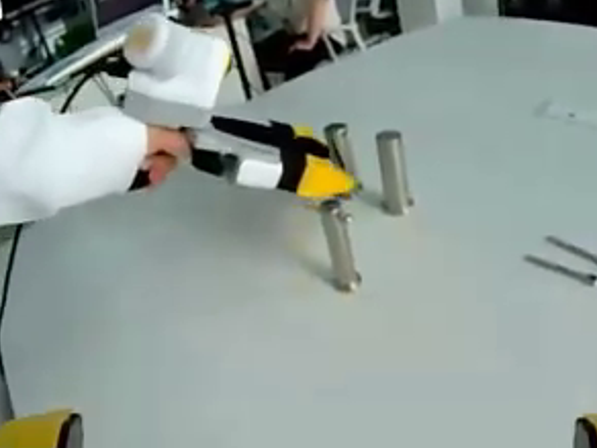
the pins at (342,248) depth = 26cm
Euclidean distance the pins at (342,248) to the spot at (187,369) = 12cm
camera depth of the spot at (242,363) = 25cm
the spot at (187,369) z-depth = 26cm
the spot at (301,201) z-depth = 39cm
